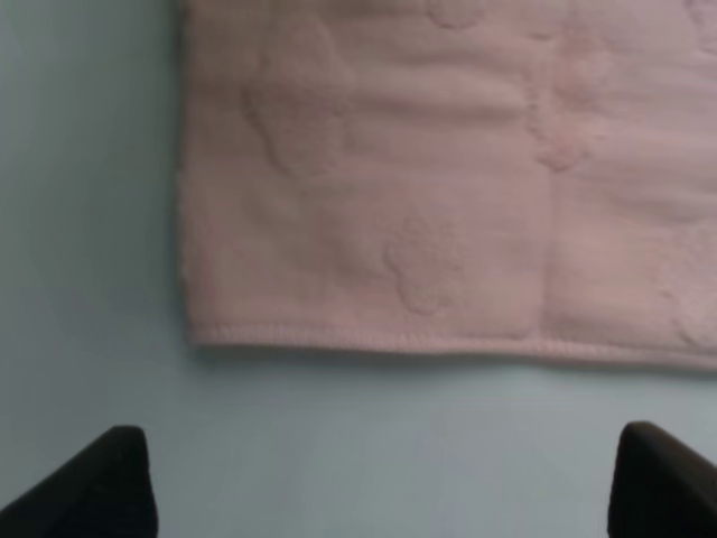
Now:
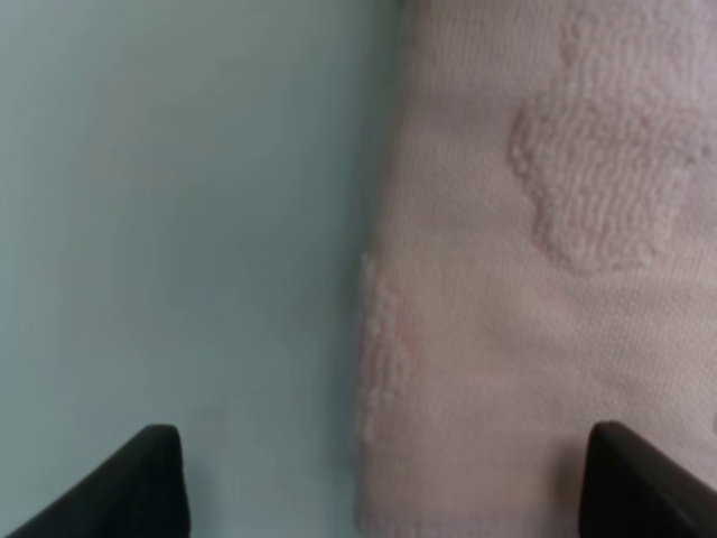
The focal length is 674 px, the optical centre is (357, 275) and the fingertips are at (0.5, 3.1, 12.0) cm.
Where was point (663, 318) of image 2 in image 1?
[344, 200]
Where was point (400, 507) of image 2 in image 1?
[206, 316]
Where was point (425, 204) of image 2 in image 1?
[204, 142]
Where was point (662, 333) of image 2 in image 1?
[344, 209]
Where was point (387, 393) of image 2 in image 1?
[193, 247]
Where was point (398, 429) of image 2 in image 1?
[201, 266]
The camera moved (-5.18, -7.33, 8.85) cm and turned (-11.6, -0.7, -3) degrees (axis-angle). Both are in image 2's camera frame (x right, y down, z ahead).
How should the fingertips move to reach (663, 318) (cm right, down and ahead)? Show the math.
In image 1: (344, 200)
Lens distortion: small
Corrected for the turn = (344, 200) rotated by (11.6, 0.7, 3) degrees = (360, 56)
Shift in x = 360 − 663 = -303 px
Pixels from centre = 360 − 357 = 3 px
Depth = (focal length × move right − pixels from centre × move ahead) / shift = (674 × (-5.18) − 3 × 8.85) / (-303) = (-3491.32 − 26.55) / (-303) = -3517.87 / (-303) = 11.6 cm
Right of the camera = (x − centre x) × depth / focal length = (663 − 357) × 11.6 / 674 = 5.3 cm
Down from the camera = (y − centre y) × depth / focal length = (318 − 275) × 11.6 / 674 = 0.7 cm
Offset = (right, down, depth) − fingertips = (5.3, 0.7, 11.6) − (0.5, 3.1, 12.0) = (4.8, -2.4, -0.4) cm
Between the fingers? no
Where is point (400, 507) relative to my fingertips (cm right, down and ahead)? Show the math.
In image 1: (206, 316)
Lens distortion: small
Corrected for the turn = (206, 316) rotated by (11.6, 0.7, 3) degrees = (215, 171)
Shift in y = 171 − 507 = -336 px
Pixels from centre = 171 − 275 = -104 px
Depth = (focal length × move down − pixels from centre × move ahead) / shift = (674 × (-7.33) − (-104) × 8.85) / (-336) = (-4940.42 − (-920.4)) / (-336) = -4020.02 / (-336) = 12.0 cm
Right of the camera = (x − centre x) × depth / focal length = (400 − 357) × 12.0 / 674 = 0.8 cm
Down from the camera = (y − centre y) × depth / focal length = (507 − 275) × 12.0 / 674 = 4.1 cm
Offset = (right, down, depth) − fingertips = (0.8, 4.1, 12.0) − (0.5, 3.1, 12.0) = (0.3, 1.0, 0.0) cm
Between the fingers? yes
